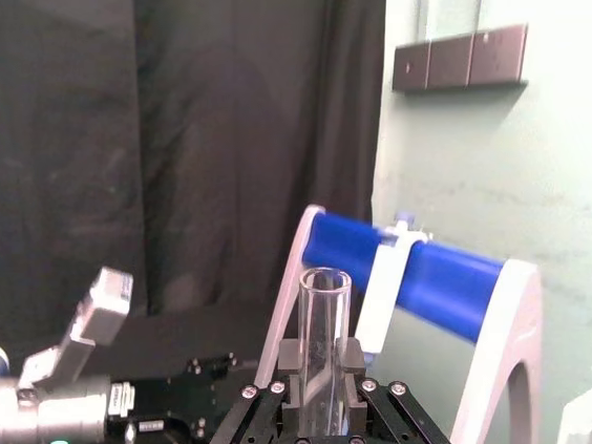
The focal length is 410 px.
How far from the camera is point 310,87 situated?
0.85 m

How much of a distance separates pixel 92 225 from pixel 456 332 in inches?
24.03

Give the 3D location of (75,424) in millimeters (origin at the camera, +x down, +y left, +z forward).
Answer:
(172, 188, 345)

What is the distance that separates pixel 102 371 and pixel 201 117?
46.7 cm

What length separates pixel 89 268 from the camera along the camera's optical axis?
0.73 metres

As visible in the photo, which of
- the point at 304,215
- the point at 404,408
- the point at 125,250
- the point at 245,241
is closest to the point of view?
the point at 404,408

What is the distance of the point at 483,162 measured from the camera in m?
0.75

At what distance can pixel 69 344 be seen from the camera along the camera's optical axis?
305 mm

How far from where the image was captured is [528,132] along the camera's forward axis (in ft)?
2.24

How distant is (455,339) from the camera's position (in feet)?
2.76

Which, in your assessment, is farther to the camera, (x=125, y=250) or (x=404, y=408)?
(x=125, y=250)

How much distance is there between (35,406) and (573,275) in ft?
2.39

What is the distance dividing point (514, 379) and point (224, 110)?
643 millimetres

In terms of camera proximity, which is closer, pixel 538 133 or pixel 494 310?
pixel 494 310

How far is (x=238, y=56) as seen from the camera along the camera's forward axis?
77.7cm

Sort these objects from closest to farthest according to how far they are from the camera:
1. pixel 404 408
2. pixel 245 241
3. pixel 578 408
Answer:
pixel 404 408
pixel 578 408
pixel 245 241

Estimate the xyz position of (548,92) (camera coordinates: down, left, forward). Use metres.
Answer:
(-0.204, -0.398, 0.653)

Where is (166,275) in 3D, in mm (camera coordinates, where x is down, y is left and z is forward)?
(107, 258, 818)

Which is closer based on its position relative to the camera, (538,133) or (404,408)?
(404,408)

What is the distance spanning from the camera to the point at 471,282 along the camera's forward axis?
0.35 m

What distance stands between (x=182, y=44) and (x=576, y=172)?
68.1cm

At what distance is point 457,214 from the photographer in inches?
31.76

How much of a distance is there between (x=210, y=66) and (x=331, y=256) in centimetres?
46.3
